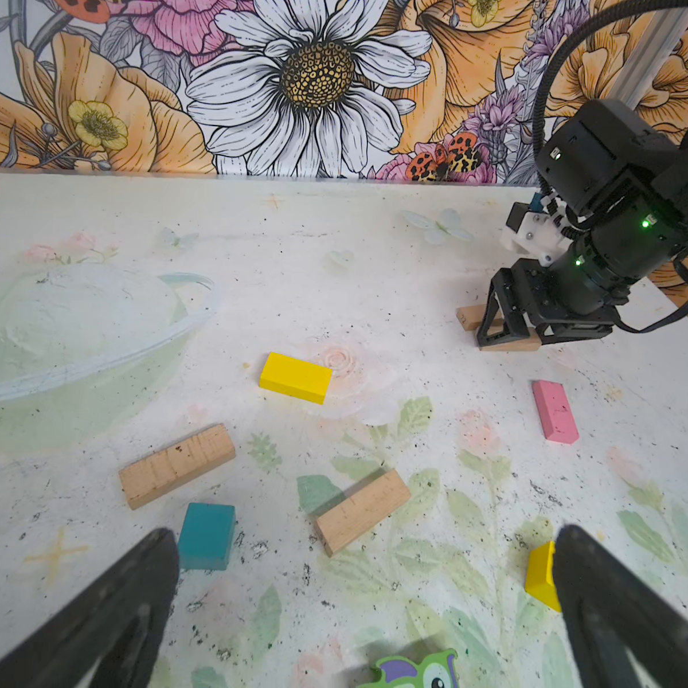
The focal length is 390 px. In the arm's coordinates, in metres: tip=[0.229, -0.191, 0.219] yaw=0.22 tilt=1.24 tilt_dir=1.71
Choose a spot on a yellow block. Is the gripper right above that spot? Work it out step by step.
Yellow block: pixel (288, 376)
Where the gripper would land: (289, 662)
Offset right in the picture ≈ -0.028 m
Offset up in the picture ≈ 0.189 m
Picture right, in the arm's axes = (cos(yaw), sin(yaw)) = (cos(0.22), sin(0.22)) = (0.976, 0.218)
Picture up, in the arm's axes = (-sin(yaw), cos(yaw)) = (-0.218, 0.976)
Move = offset right * picture right + offset up * picture up = -0.028 * (0.976, 0.218) + 0.189 * (-0.218, 0.976) = (-0.069, 0.178) m
Goal = tip + move = (0.229, -0.191) + (-0.069, 0.178) = (0.160, -0.013) m
Distance to move = sqrt((-0.069)^2 + 0.178^2) = 0.191 m
Lined up (within 0.02 m)? 0.191 >= 0.02, so no
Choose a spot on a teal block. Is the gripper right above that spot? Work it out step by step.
Teal block: pixel (207, 524)
Where the gripper would land: (289, 662)
Offset right in the picture ≈ -0.063 m
Offset up in the picture ≈ 0.062 m
Picture right, in the arm's axes = (cos(yaw), sin(yaw)) = (cos(0.22), sin(0.22)) = (0.976, 0.218)
Picture up, in the arm's axes = (-sin(yaw), cos(yaw)) = (-0.218, 0.976)
Move = offset right * picture right + offset up * picture up = -0.063 * (0.976, 0.218) + 0.062 * (-0.218, 0.976) = (-0.075, 0.047) m
Goal = tip + move = (0.229, -0.191) + (-0.075, 0.047) = (0.154, -0.144) m
Distance to move = sqrt((-0.075)^2 + 0.047^2) = 0.089 m
Lined up (within 0.02 m)? 0.089 >= 0.02, so no
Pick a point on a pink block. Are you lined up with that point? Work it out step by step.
Pink block: pixel (559, 426)
Where the gripper would land: (289, 662)
Offset right in the picture ≈ 0.242 m
Offset up in the picture ≈ 0.171 m
Picture right, in the arm's axes = (cos(yaw), sin(yaw)) = (cos(0.22), sin(0.22)) = (0.976, 0.218)
Picture up, in the arm's axes = (-sin(yaw), cos(yaw)) = (-0.218, 0.976)
Move = offset right * picture right + offset up * picture up = 0.242 * (0.976, 0.218) + 0.171 * (-0.218, 0.976) = (0.199, 0.220) m
Goal = tip + move = (0.229, -0.191) + (0.199, 0.220) = (0.428, 0.029) m
Distance to move = sqrt(0.199^2 + 0.220^2) = 0.297 m
Lined up (within 0.02 m)? 0.297 >= 0.02, so no
